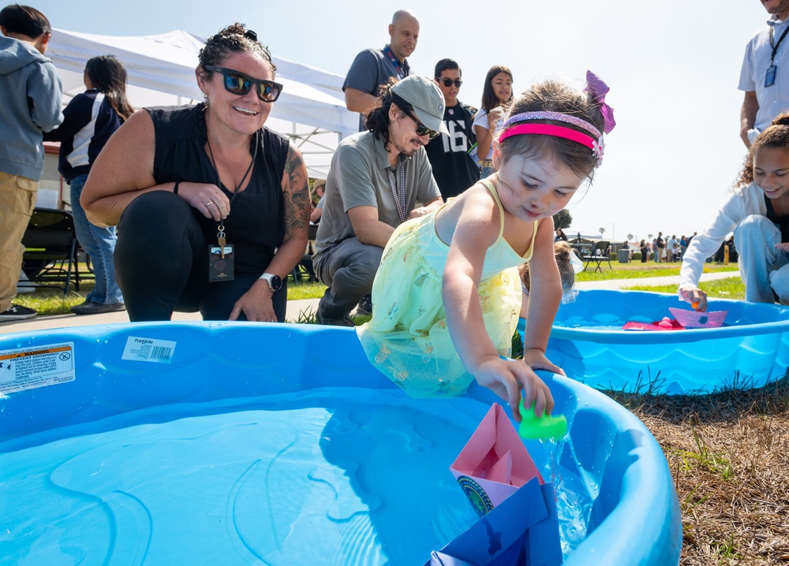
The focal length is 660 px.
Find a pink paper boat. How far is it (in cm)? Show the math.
Pixel: (493, 462)
Opposite edges: (481, 515), (503, 409)
Span in the image = √((503 − 481)² + (515 − 409)²) = 108 px
Real span ≈ 13.0 cm
Distance from the camera = focal length × real span ÷ span in the image = 660 × 13.0 ÷ 108 = 79.4 cm
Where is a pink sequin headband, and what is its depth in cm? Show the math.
Pixel: (575, 121)
Opposite edges: (499, 136), (613, 113)
Span in the image = √((613 − 499)² + (136 − 113)²) = 116 px
Real span ≈ 18.6 cm
Distance from the camera = focal length × real span ÷ span in the image = 660 × 18.6 ÷ 116 = 105.8 cm
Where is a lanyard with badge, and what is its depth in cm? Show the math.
Pixel: (222, 247)
Opposite edges: (218, 281), (256, 132)
Span in the image = √((256 − 218)² + (281 − 132)²) = 154 px
Real span ≈ 32.6 cm
Distance from the camera = focal length × real span ÷ span in the image = 660 × 32.6 ÷ 154 = 139.7 cm
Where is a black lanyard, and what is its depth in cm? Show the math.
Pixel: (235, 192)
Opposite edges: (222, 257), (252, 134)
Span in the image = √((252 − 222)² + (257 − 134)²) = 127 px
Real span ≈ 27.1 cm
Distance from the camera = focal length × real span ÷ span in the image = 660 × 27.1 ÷ 127 = 140.8 cm
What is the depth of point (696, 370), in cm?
130.6
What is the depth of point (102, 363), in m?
1.176
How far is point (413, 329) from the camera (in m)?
1.235
